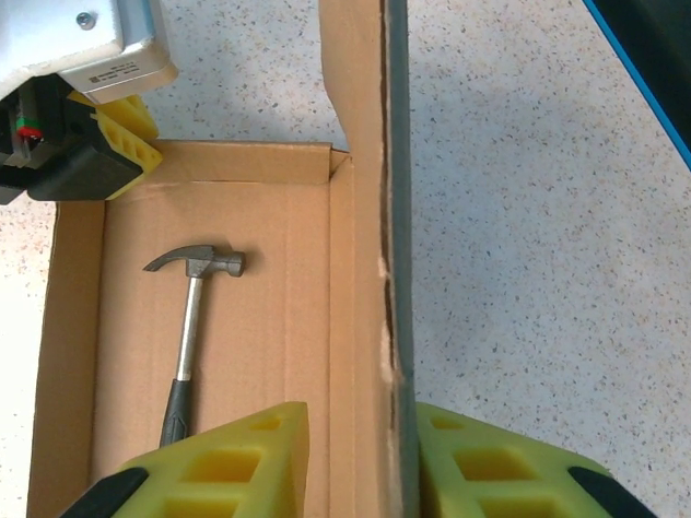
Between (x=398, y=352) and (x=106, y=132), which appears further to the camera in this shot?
(x=106, y=132)

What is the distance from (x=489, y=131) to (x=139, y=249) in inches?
10.79

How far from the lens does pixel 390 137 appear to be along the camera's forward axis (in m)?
0.069

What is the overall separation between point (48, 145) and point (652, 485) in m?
0.434

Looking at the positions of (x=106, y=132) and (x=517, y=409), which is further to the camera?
(x=517, y=409)

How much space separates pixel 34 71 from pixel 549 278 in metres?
0.327

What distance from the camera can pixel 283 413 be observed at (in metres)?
0.083

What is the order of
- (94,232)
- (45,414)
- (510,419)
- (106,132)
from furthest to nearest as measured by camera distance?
(510,419) > (94,232) > (45,414) > (106,132)

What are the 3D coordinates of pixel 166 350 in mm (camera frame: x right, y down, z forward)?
(-123, 63, 293)

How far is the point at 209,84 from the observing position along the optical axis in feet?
1.046

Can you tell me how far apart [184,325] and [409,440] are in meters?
0.256

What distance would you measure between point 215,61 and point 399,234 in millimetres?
310

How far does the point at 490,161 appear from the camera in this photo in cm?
32.9

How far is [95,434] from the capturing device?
282 mm

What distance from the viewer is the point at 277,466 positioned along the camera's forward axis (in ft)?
0.210

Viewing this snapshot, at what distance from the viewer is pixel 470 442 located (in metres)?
0.071

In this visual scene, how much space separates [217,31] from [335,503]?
35.2cm

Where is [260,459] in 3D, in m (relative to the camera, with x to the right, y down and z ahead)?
(-0.013, 0.032, 0.067)

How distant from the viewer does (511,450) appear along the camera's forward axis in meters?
0.069

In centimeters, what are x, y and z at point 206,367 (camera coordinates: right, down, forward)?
(-9.6, 7.5, 29.3)

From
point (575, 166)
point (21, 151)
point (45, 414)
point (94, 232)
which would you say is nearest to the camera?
point (21, 151)

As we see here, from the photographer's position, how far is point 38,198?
22.2 cm

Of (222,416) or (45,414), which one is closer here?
(45,414)
